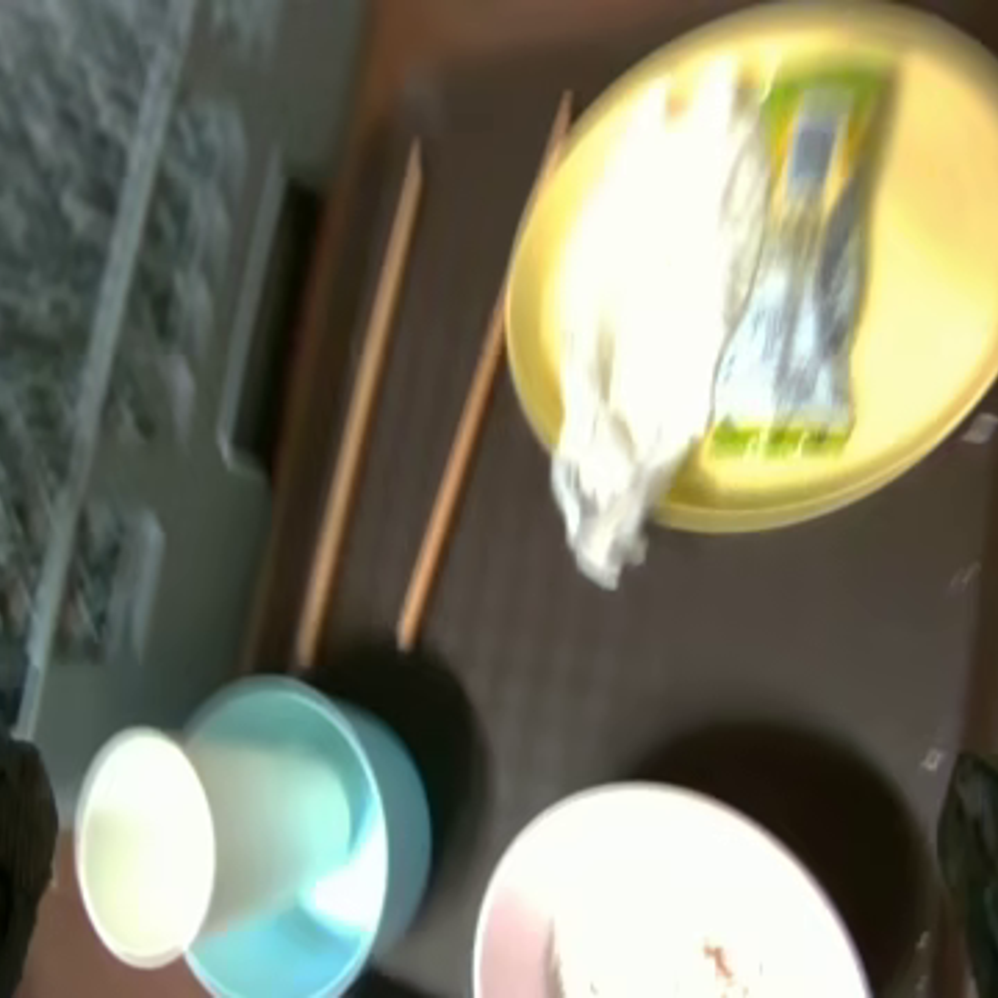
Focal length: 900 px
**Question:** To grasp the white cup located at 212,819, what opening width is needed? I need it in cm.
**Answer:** 6.5cm

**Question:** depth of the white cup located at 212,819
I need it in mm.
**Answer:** 301mm

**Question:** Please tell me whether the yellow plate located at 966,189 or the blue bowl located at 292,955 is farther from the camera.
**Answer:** the blue bowl

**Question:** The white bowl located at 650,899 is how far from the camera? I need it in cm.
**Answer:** 29.2cm

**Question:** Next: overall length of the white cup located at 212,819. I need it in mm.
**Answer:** 102mm

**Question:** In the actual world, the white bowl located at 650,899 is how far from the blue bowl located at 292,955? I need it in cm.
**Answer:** 15.5cm

